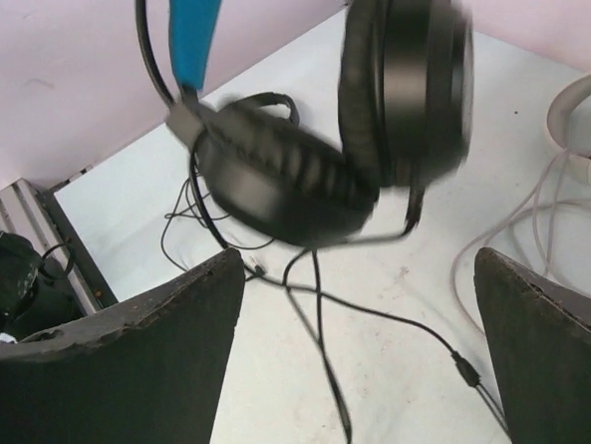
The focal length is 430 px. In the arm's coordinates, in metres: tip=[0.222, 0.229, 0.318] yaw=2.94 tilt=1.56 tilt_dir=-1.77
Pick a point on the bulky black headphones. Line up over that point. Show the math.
Bulky black headphones: pixel (295, 187)
Spot straight below the gripper: (414, 436)
Error right in the picture ≈ -0.032 m
Error up in the picture ≈ 0.051 m
Picture right, in the arm's axes = (cos(yaw), sin(yaw)) = (cos(2.94), sin(2.94)) = (-0.980, 0.200)
Picture up, in the arm's axes = (-sin(yaw), cos(yaw)) = (-0.200, -0.980)
Move = error right × picture right + error up × picture up = -0.032 × (-0.980, 0.200) + 0.051 × (-0.200, -0.980) = (0.021, -0.056) m
New position = tip + move = (0.222, 0.229) + (0.021, -0.056) = (0.243, 0.173) m
Distance to move = √(0.021² + (-0.056)²) = 0.060 m
Lined up before moving (within 0.02 m)? 0.060 ≥ 0.02, so no
